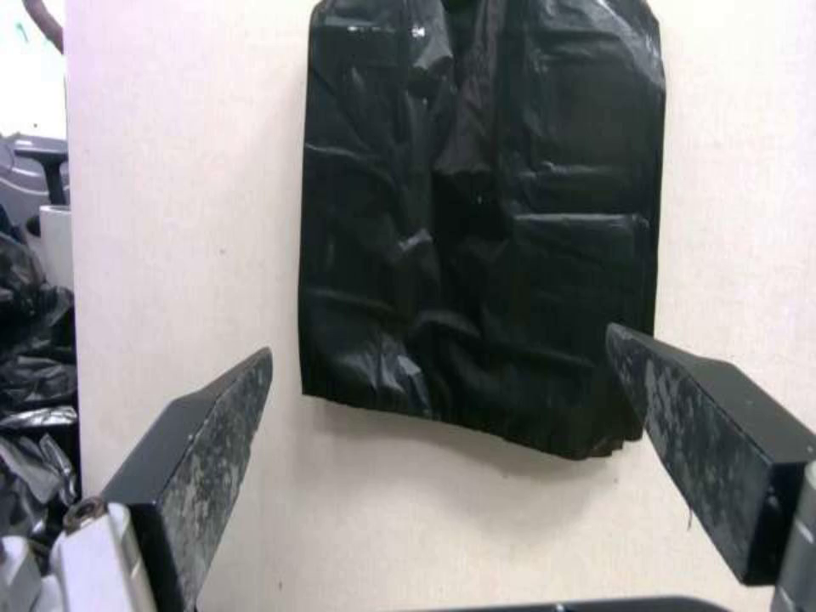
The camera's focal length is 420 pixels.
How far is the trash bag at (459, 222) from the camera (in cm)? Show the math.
Physical size ≈ 31.8 cm
Edge pixels: (301, 215), (657, 231)
Apparent size = √((657 - 301)² + (231 - 215)²) = 356 px
Distance = focal length × physical size / apparent size = 420 × 31.8 / 356 = 37.5 cm
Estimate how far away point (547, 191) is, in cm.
35.5
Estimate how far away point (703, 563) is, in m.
0.401
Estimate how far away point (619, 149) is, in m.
0.336
